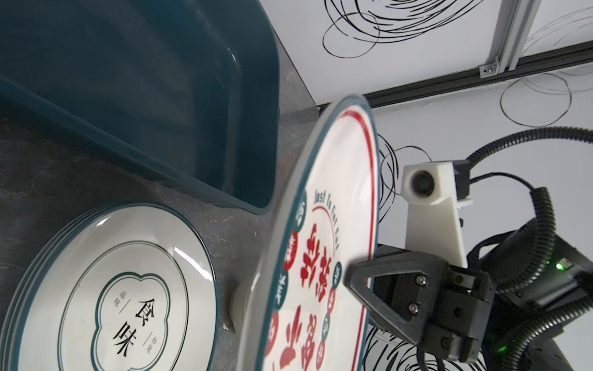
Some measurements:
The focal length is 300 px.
Question: The spot at pixel (167, 308) or the spot at pixel (225, 178): which one is nearer the camera?
Answer: the spot at pixel (167, 308)

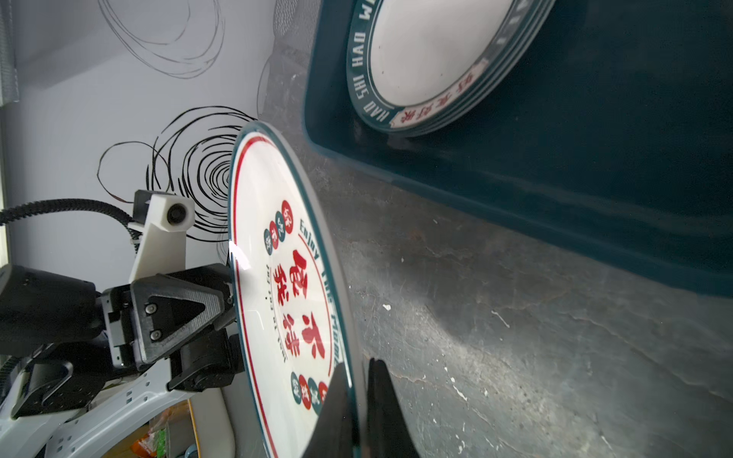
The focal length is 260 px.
Question: The spot at pixel (202, 128) or the spot at pixel (409, 274): which one is nearer the camera?
Answer: the spot at pixel (409, 274)

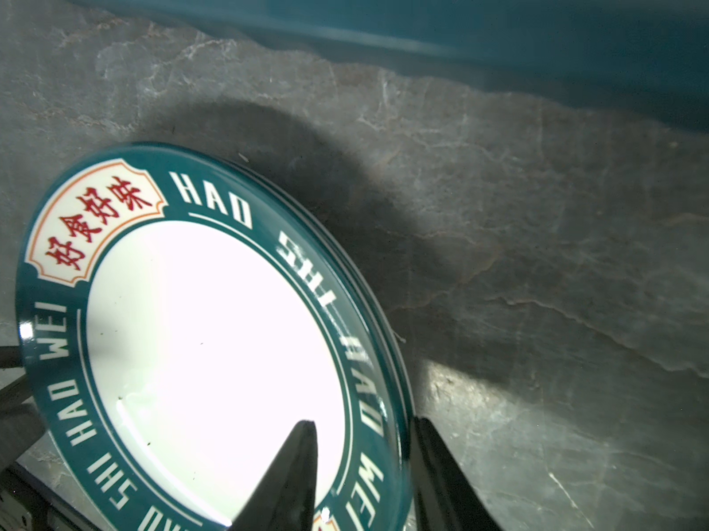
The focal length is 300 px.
Question: The spot at pixel (333, 426) or the spot at pixel (543, 134): which one is nearer the camera?
Answer: the spot at pixel (543, 134)

